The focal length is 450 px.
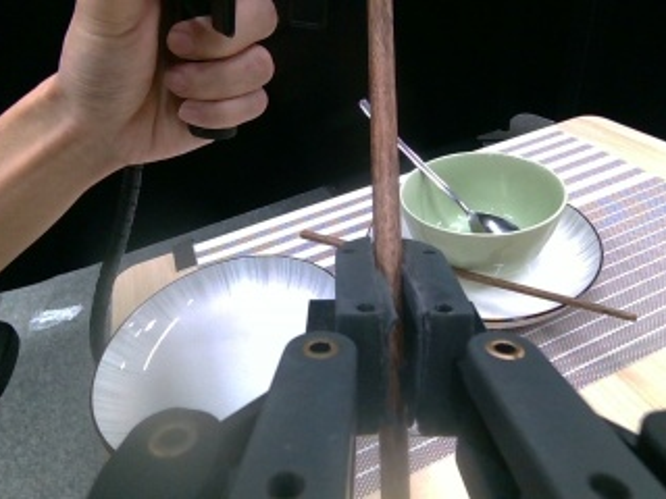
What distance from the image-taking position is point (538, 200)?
34.9 cm

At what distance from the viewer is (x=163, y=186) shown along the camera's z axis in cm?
133.7

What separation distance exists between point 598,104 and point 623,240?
1.315 meters

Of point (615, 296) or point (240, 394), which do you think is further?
point (615, 296)

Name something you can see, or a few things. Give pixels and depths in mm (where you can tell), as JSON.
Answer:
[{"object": "spoon", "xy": [425, 171], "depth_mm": 379}, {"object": "small plate", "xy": [573, 258], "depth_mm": 350}, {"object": "chopstick", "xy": [383, 136]}, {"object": "green bowl", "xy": [481, 198], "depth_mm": 386}]

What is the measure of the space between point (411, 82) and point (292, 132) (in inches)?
16.49

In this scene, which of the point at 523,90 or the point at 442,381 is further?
the point at 523,90

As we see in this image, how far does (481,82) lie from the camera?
153.7 centimetres

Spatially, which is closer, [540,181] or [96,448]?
[540,181]

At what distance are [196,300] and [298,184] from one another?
1.161 metres

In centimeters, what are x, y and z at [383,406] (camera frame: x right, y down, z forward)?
(1.0, 2.9, 8.4)

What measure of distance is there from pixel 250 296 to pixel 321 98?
1095mm

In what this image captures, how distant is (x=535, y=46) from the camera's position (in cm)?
153.7

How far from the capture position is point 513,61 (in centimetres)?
153.7

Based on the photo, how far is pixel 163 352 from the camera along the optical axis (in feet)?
1.092

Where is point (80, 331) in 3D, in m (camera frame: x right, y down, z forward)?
(-0.759, 0.247, 1.372)

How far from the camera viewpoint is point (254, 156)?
4.539 feet

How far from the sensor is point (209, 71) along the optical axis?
0.668 feet
